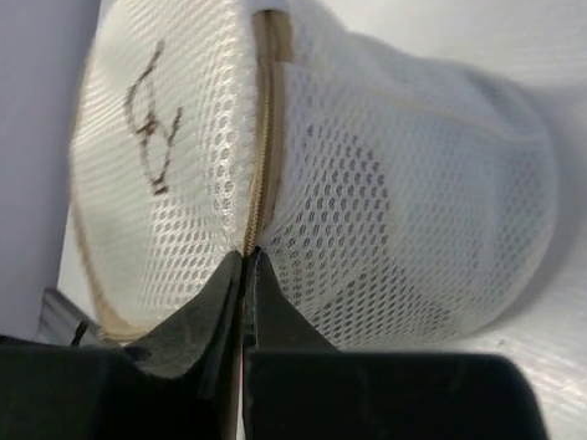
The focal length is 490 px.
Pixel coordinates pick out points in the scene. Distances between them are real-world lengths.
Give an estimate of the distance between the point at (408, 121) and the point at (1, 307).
0.733 m
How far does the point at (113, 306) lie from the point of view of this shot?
0.206 m
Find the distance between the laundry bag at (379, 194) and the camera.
0.165 m
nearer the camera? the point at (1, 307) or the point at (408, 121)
the point at (408, 121)
